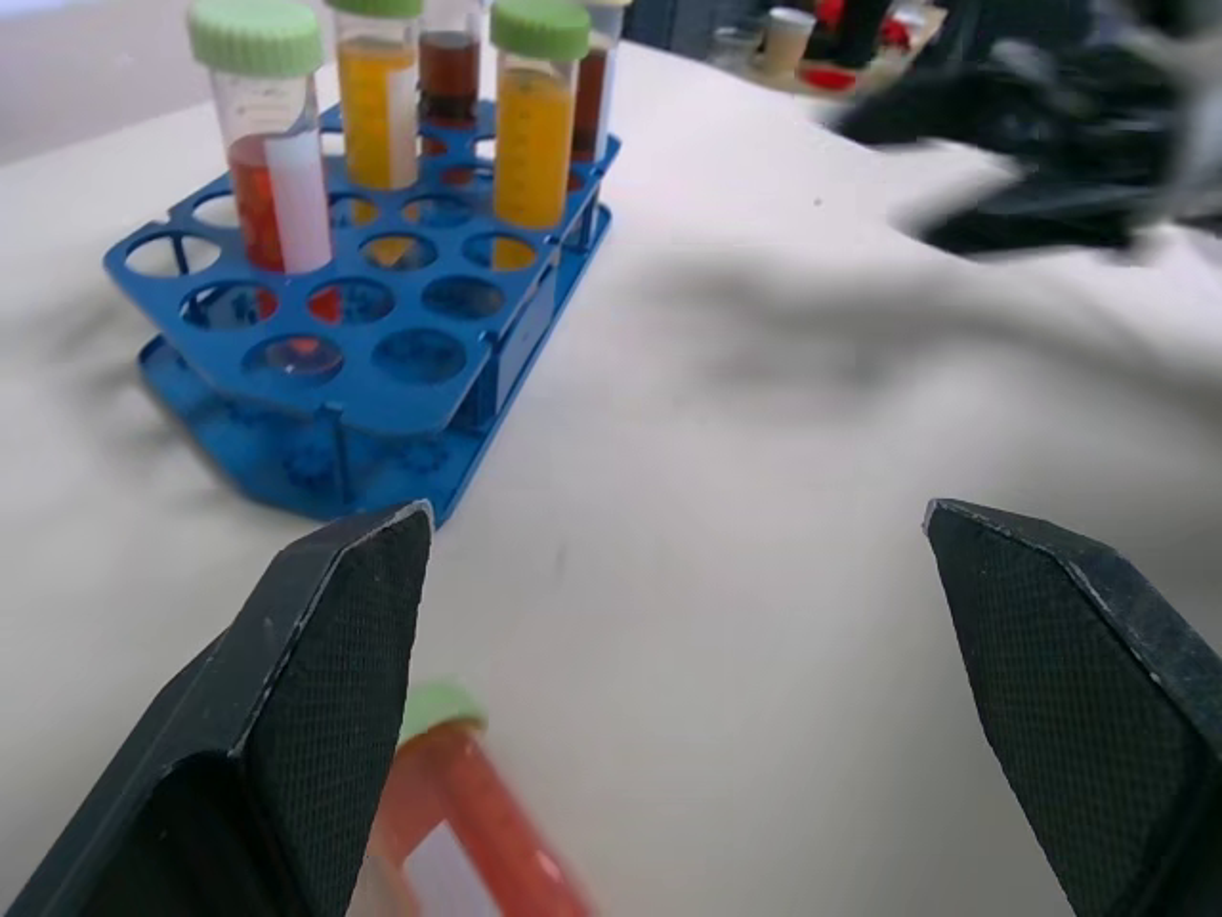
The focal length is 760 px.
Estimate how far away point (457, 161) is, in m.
0.322
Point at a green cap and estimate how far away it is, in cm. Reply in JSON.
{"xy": [239, 37], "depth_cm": 19.8}
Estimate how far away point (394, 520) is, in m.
0.090
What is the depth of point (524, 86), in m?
0.261
